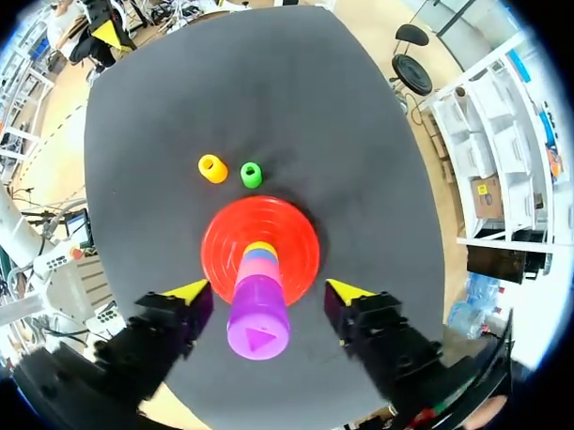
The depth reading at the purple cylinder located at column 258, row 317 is 82 mm.
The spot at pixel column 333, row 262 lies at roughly 302 mm from the camera.
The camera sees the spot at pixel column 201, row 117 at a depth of 277 mm.
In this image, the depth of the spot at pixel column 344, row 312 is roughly 77 mm.
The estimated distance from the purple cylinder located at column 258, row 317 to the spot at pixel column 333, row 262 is 238 mm.
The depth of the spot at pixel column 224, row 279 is 257 mm.
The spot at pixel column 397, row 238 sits 318 mm from the camera.
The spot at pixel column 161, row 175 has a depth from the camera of 269 mm.
